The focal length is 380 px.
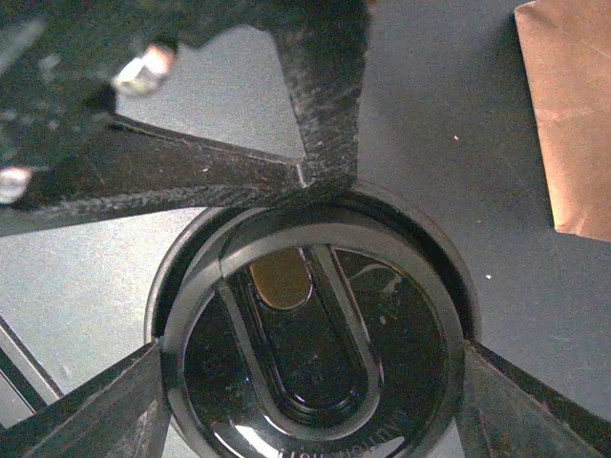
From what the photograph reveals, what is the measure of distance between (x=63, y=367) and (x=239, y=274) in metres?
0.188

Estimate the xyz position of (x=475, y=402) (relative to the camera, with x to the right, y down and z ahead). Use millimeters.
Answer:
(37, 37, 79)

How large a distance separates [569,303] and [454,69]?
14.5 cm

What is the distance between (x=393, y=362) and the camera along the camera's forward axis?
0.095m

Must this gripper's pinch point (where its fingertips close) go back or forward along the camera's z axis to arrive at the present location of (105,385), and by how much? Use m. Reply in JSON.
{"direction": "back", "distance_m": 0.027}

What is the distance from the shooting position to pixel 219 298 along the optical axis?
0.090m

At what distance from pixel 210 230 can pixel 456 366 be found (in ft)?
0.234

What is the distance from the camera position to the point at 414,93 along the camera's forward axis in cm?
19.6

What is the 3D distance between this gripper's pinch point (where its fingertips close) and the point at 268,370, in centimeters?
1.2

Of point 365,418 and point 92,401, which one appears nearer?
point 92,401

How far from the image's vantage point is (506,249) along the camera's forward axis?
8.07 inches

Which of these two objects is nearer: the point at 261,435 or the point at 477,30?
the point at 261,435

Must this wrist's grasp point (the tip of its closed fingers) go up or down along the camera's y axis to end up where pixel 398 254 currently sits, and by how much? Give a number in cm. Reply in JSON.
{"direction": "up", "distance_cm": 2.8}

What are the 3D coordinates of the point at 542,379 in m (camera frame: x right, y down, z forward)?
(0.139, 0.086, 0.214)

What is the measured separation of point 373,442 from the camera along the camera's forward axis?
0.095 m

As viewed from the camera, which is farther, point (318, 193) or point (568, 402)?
point (318, 193)

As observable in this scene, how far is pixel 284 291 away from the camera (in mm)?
96

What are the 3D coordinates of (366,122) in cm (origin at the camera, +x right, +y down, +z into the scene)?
(3.4, -5.7, 19.8)

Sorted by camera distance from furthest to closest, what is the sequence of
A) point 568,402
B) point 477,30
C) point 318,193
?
point 477,30
point 318,193
point 568,402

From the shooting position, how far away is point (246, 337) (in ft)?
0.304

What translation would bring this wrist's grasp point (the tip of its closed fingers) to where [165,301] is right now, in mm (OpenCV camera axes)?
(-40, -14, 7)

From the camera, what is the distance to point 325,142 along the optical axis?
6.4 centimetres

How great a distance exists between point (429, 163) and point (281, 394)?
0.149 meters

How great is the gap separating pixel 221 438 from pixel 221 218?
0.056m

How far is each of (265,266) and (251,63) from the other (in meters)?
0.141

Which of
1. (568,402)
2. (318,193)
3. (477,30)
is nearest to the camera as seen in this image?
(568,402)

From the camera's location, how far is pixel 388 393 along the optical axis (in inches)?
3.75
